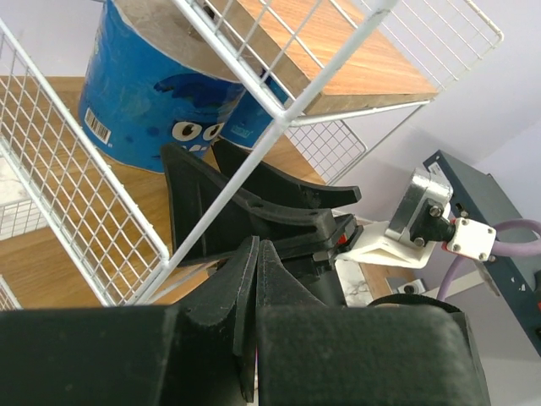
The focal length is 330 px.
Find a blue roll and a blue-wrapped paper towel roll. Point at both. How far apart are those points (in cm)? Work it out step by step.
Blue roll: at (248, 122), depth: about 32.8 cm
Blue-wrapped paper towel roll: at (158, 88), depth: about 19.7 cm
Difference in the image plane: about 4.7 cm
Depth difference = 32.8 - 19.7 = 13.1 cm
Straight-line distance = sqrt(difference in the image plane^2 + depth difference^2) = sqrt(4.7^2 + 13.1^2) = 13.9 cm
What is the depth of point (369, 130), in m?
0.712
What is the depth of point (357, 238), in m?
0.210
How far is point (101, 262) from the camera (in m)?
0.198
